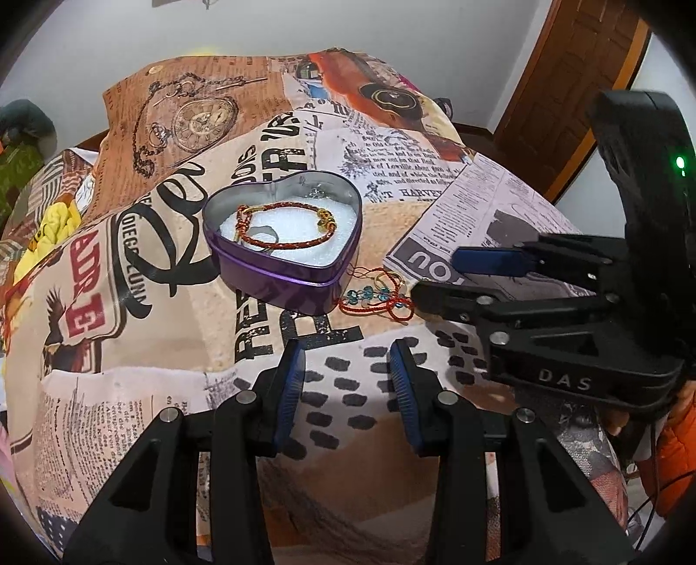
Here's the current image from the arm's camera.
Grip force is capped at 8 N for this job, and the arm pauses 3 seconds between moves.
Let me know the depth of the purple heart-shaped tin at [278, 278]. Depth: 12.5 centimeters.
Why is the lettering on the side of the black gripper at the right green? It isn't green; the letters are pale grey.
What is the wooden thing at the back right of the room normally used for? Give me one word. Entry
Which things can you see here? I can see an open heart-shaped tin with a bracelet in it, a red cord with blue beads, a printed bedspread, a yellow cloth, a brown door and black grippers.
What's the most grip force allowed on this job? The grip force is capped at 8 N.
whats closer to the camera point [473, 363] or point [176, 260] Point [473, 363] sits closer.
